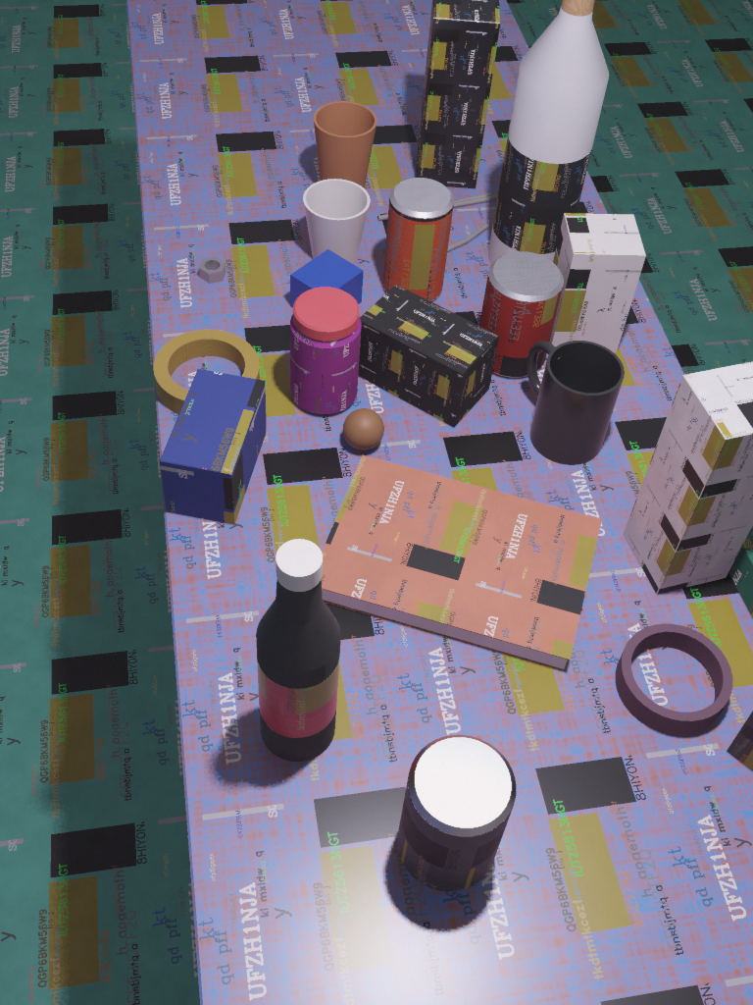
How far does the can seen at (418, 237) lie from the point of view of this shot? Tell me briefly.
=> 115.9 centimeters, roughly.
which one is more distant the box seen at (698, 483) or the mug seen at (570, 412)
Tell me briefly.
=> The farther one is the mug.
Tell me: the spot at (28, 776) or the spot at (74, 362), which is nearer the camera? Tell me briefly.
=> The spot at (28, 776).
is the spot at (511, 174) behind the spot at (149, 436) depth-wise
=> nope
Depth reading at the spot at (527, 434)? Tell me briefly.
=> 112.5 centimeters.
How far away from the viewer does the spot at (710, 57) sit? Tell me briefly.
=> Roughly 325.5 centimeters from the viewpoint.
